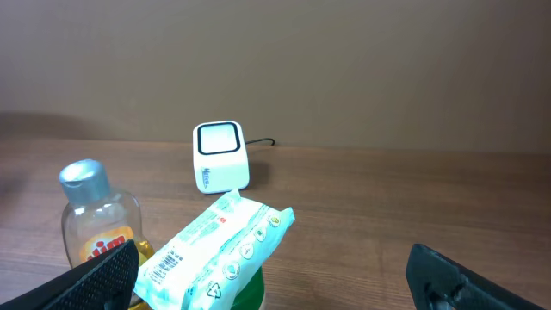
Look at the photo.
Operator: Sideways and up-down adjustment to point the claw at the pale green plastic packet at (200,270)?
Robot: 0.049m left / 0.076m down
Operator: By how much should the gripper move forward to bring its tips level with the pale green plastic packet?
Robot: 0.064m
